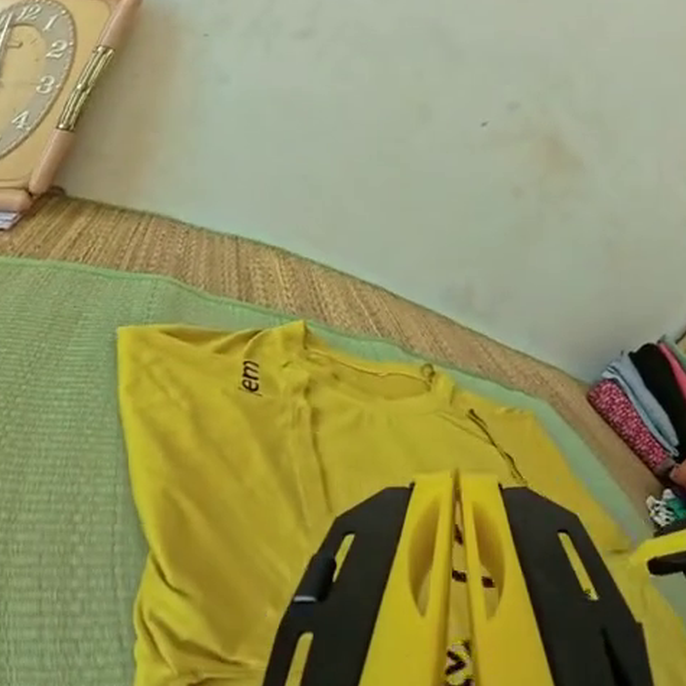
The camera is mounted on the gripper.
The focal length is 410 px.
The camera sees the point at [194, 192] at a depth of 757 mm.
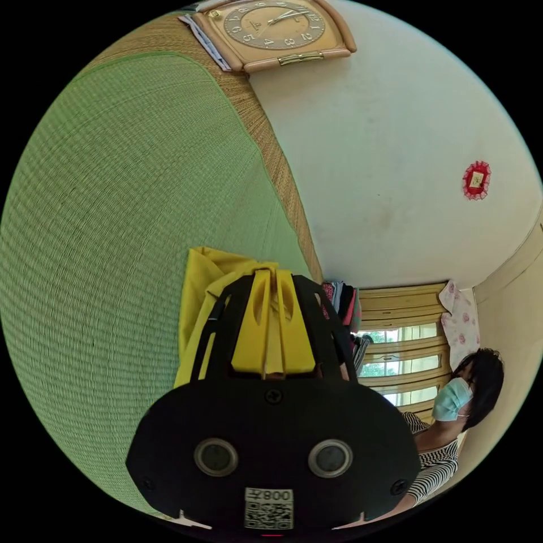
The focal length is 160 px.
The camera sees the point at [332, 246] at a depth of 1154 mm.
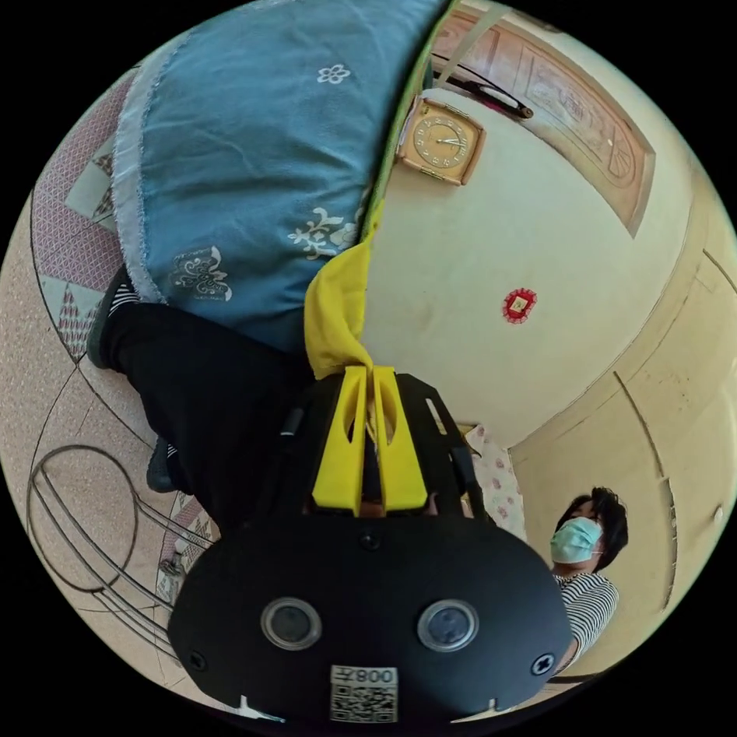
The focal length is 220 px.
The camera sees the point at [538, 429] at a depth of 2657 mm.
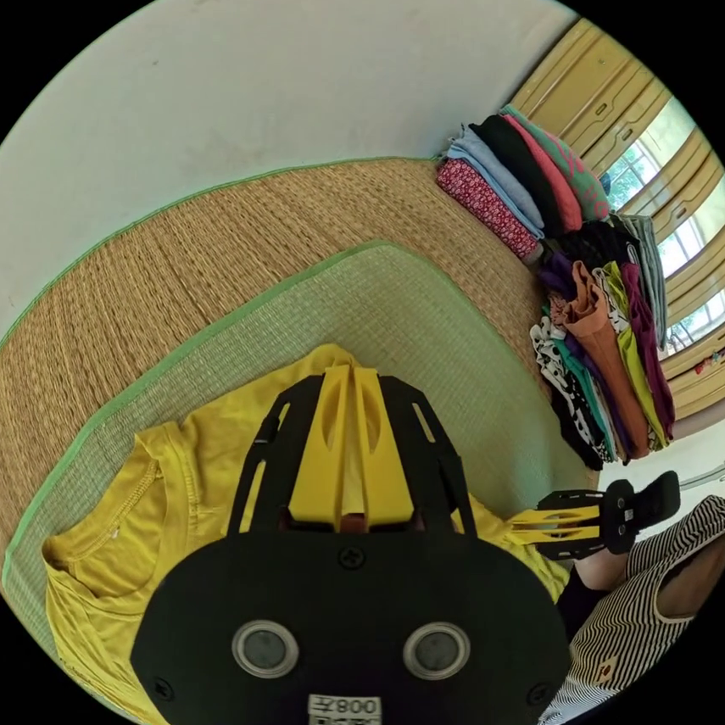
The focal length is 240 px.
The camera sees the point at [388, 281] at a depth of 336 mm.
